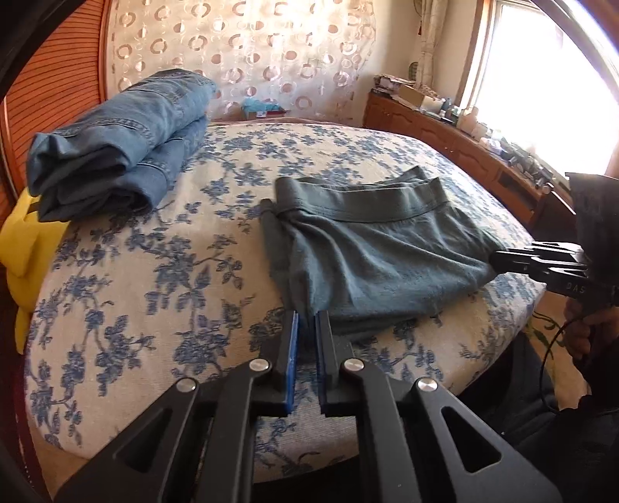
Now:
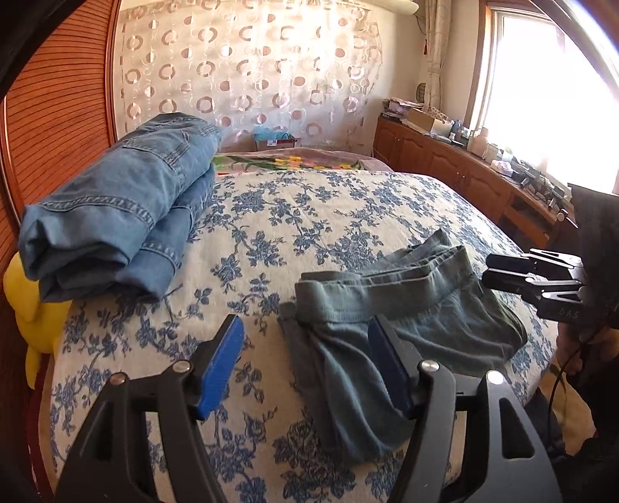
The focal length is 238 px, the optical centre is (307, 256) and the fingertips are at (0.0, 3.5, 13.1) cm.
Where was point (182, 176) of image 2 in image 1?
[180, 112]
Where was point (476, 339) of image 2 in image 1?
[452, 252]
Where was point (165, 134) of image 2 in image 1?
[165, 81]
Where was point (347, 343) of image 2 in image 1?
[317, 228]
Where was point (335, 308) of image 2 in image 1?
[310, 201]
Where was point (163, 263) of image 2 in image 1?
[159, 177]
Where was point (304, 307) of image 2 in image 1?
[280, 200]
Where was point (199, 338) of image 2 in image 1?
[185, 237]
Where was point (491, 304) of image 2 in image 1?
[468, 225]
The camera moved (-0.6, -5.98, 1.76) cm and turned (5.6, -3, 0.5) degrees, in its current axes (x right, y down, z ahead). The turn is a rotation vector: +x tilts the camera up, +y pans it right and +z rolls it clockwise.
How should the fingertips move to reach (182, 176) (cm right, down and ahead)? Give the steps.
Same point in image 1: (180, 112)
Lens distortion: too large to triangulate
Depth by eye ≈ 21.1 cm
Right of the camera ≈ -12.9 cm
Down from the camera ≈ -8.3 cm
Offset = (right, down, depth) - fingertips = (-12.9, -8.3, 21.1) - (0.0, 3.5, 13.1) = (-12.9, -11.8, 8.0) cm
Between the fingers? no
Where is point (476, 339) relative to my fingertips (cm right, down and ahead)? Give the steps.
Same point in image 1: (452, 252)
Lens distortion: too large to triangulate
Depth by eye ≈ 15.7 cm
Right of the camera ≈ 14.5 cm
Down from the camera ≈ 7.1 cm
Offset = (right, down, depth) - fingertips = (14.5, 7.1, 15.7) - (0.0, 3.5, 13.1) = (14.5, 3.6, 2.6) cm
Between the fingers? no
